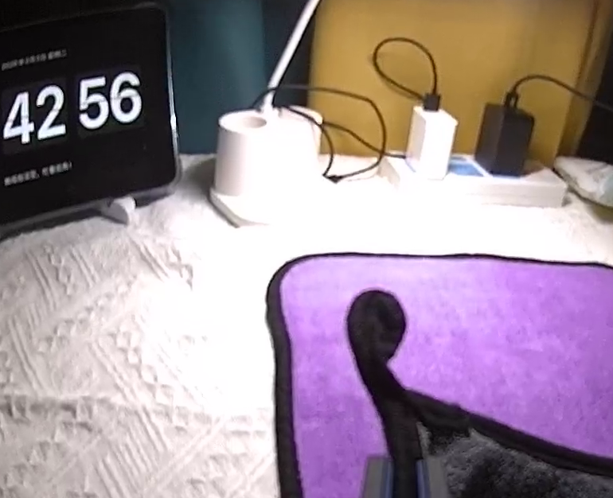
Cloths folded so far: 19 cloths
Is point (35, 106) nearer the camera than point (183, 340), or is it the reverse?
point (183, 340)
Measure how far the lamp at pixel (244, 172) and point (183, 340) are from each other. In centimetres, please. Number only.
17.6
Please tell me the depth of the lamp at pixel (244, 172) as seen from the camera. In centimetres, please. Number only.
40.7
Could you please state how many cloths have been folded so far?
So far, 19 cloths have been folded.
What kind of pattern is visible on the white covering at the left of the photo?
Raised zigzag lines and triangles
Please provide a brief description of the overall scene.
A purple item with a black border lies on a white-covered surface, with one part folded over to show a dark grey side. Behind it are a screen displaying large white digits, a white object with a slanted arm, and a white power strip holding a white and a black adapter with black cables. Teal and mustard-yellow surfaces form the background.
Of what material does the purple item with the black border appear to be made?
Soft, plush fabric
